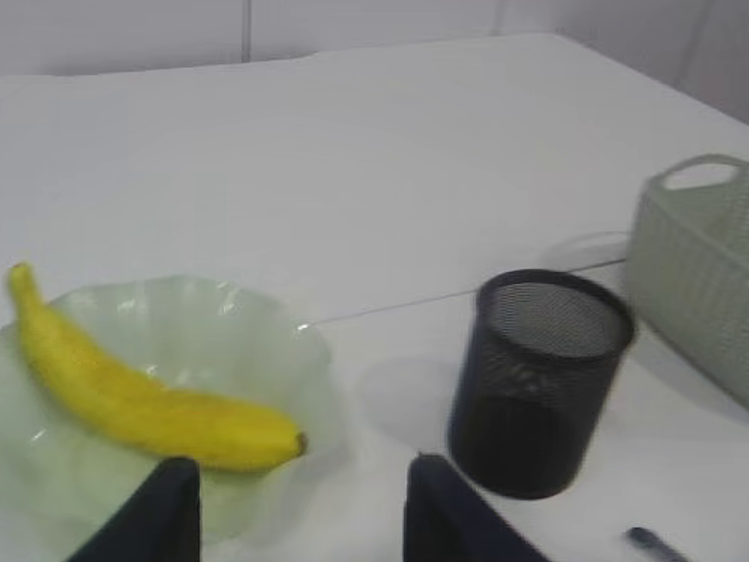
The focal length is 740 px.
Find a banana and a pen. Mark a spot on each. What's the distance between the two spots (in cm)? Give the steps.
Banana: at (227, 433), depth ≈ 41.1 cm
Pen: at (671, 561), depth ≈ 38.9 cm
Gap in the image plane ≈ 24.2 cm
Depth gap = 41.1 - 38.9 = 2.2 cm
Distance = √(gap in the image plane² + depth gap²) = √(24.2² + 2.2²) = 24.3 cm
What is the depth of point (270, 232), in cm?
65.4
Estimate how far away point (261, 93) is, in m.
0.933
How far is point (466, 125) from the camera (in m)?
0.863
